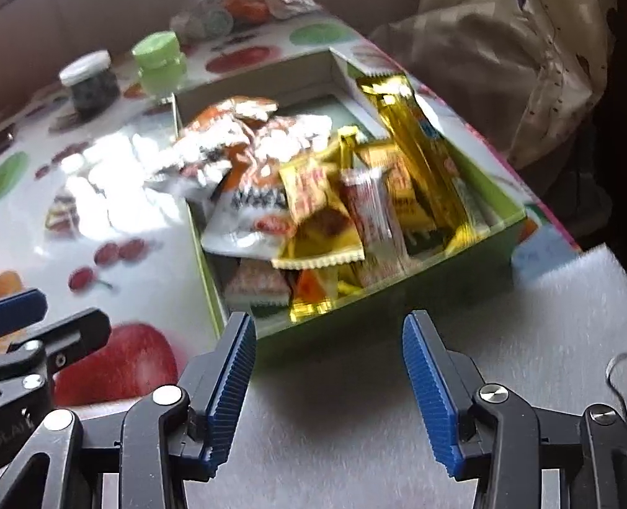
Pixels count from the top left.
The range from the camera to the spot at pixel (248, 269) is 18.5 centimetres.
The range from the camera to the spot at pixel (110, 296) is 20.7 centimetres.
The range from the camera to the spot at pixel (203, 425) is 7.5 centimetres.
